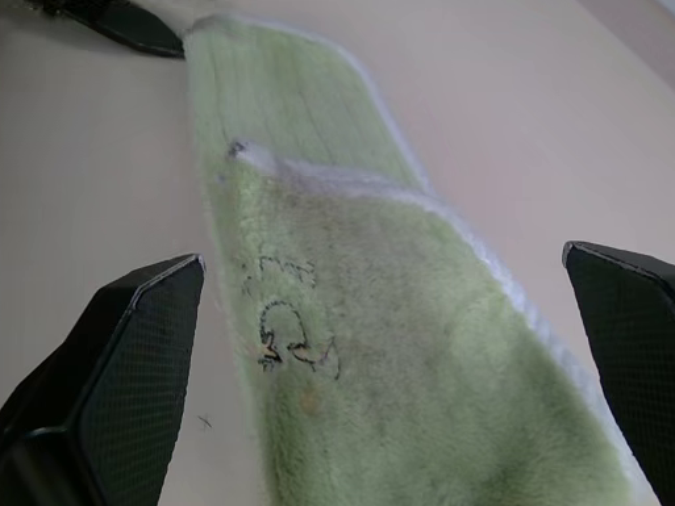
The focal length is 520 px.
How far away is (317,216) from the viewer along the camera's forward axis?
0.212 m

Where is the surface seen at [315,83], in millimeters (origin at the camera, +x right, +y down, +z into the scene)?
(-13, -101, 306)

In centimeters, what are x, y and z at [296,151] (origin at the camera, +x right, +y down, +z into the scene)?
(-2.0, -5.1, 25.8)

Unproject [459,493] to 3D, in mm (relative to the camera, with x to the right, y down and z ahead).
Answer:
(39, 76, 165)

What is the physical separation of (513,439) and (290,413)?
0.253ft

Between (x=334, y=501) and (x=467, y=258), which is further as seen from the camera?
(x=467, y=258)

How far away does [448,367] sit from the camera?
18.8 centimetres

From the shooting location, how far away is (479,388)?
0.187 meters

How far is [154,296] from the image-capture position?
7.9 cm

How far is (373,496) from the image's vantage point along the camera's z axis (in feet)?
0.525

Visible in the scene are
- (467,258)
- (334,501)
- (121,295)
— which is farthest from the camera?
(467,258)

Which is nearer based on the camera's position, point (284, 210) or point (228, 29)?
point (284, 210)

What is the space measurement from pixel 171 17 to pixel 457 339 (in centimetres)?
25.2

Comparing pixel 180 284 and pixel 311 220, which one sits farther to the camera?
pixel 311 220

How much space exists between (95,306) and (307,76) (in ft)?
0.860

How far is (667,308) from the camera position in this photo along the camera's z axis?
0.072 metres

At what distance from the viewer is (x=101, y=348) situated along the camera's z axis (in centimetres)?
6.5

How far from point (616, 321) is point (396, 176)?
19.1 cm

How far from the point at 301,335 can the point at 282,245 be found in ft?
0.122

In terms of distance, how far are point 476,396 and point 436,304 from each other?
0.123ft

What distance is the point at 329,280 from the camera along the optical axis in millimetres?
194

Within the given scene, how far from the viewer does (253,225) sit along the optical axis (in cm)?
20.2

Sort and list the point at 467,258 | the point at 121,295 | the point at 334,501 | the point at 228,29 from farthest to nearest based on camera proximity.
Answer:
the point at 228,29 → the point at 467,258 → the point at 334,501 → the point at 121,295
